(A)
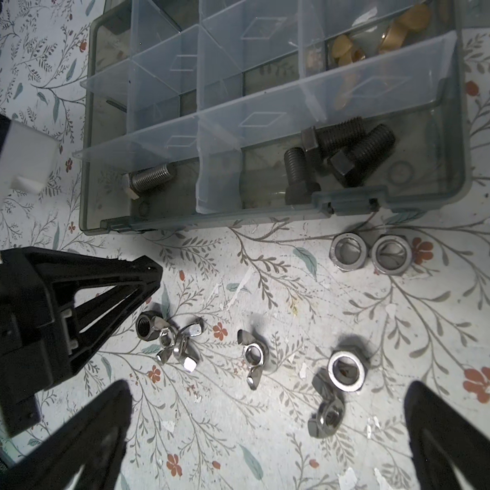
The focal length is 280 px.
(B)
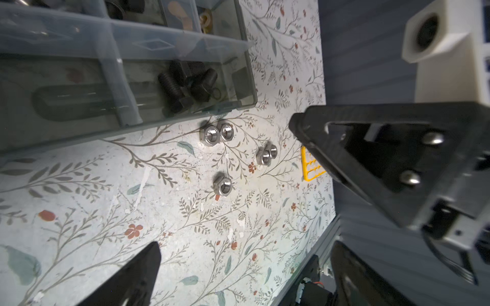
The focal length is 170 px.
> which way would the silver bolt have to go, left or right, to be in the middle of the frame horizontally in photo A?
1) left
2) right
2
